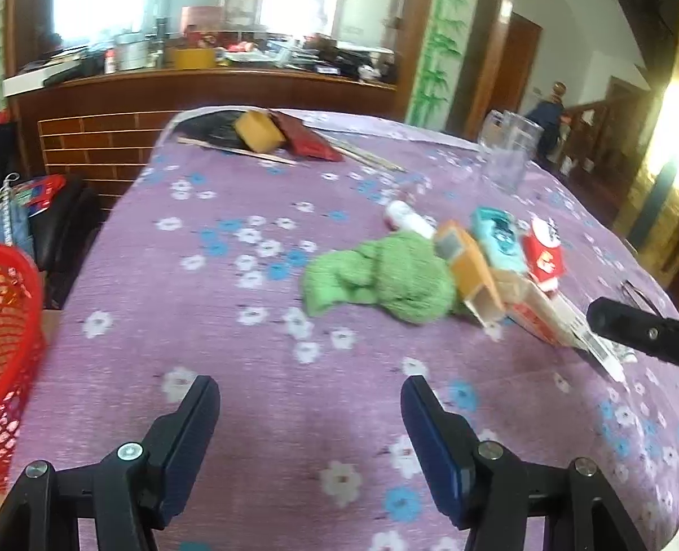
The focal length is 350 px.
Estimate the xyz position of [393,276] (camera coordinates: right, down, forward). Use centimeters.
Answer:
(3.9, 0.0, 24.5)

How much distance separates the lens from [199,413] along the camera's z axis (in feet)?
0.294

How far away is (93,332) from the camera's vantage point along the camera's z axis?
0.648 feet

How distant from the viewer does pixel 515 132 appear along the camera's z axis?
557mm

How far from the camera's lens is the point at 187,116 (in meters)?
0.503

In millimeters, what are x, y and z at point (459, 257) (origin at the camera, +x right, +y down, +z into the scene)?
(103, -16, 284)

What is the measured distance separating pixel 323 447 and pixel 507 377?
0.531 ft

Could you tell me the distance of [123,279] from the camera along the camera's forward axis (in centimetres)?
24.5

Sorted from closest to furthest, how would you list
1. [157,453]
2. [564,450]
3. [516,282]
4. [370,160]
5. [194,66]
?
[157,453], [564,450], [516,282], [370,160], [194,66]

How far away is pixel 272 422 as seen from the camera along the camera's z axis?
0.616 feet

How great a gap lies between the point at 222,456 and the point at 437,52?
1.190 meters

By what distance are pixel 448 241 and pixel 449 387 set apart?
13.7 centimetres

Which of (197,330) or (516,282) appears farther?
(516,282)

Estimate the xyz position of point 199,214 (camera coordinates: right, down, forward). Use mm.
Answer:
(-145, -65, 338)

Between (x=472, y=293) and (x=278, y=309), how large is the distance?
0.486 ft

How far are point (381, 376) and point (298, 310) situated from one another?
0.081 metres

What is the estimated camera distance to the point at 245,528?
0.135 meters

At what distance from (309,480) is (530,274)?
29.8 centimetres

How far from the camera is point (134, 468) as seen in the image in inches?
2.34

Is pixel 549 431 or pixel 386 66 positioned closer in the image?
pixel 549 431

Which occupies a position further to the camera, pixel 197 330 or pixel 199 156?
pixel 199 156

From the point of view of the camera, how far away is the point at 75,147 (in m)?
0.768

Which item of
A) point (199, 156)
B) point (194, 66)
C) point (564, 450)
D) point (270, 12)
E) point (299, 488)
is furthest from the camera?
point (270, 12)
